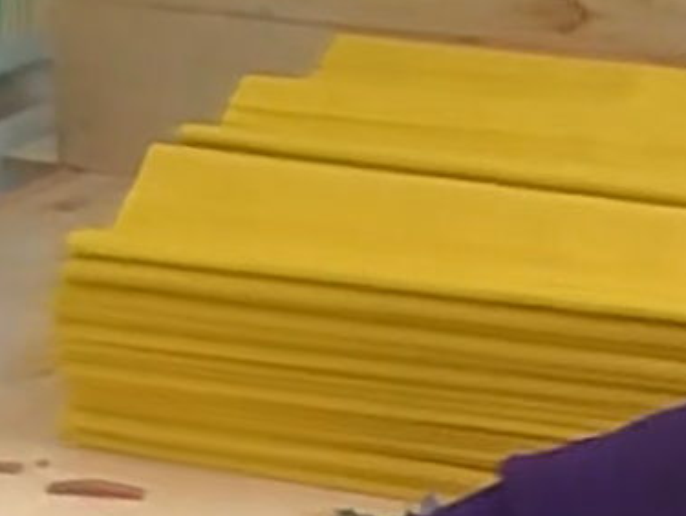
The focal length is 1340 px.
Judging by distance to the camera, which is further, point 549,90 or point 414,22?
point 414,22

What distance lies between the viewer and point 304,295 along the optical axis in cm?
64.1

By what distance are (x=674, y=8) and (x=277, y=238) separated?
1.644 ft

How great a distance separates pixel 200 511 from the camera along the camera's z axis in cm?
64.5

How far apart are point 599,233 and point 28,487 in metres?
0.31

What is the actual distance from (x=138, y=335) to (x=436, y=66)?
1.222 feet

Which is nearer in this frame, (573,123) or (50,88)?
(573,123)

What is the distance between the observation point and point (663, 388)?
23.60 inches

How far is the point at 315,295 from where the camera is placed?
639 millimetres

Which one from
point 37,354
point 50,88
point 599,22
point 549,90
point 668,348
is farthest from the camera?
point 50,88

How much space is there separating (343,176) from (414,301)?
13.4 centimetres

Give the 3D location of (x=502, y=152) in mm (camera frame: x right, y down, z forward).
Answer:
(92, -61, 774)

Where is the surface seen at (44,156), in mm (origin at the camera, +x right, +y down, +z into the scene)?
(-275, -94, 1268)

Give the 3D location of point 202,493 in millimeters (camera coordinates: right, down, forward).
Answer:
(-69, 116, 671)

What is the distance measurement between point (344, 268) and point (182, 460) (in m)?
0.14

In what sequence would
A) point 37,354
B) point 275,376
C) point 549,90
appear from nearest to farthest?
point 275,376
point 37,354
point 549,90

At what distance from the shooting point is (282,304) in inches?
25.39

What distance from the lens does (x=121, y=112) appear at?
1.14 meters

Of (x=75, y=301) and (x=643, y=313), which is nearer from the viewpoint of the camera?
(x=643, y=313)

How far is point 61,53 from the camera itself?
1192mm

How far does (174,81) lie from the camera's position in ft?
3.92

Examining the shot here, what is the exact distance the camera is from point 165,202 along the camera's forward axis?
27.57 inches

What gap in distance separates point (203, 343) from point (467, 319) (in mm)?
134
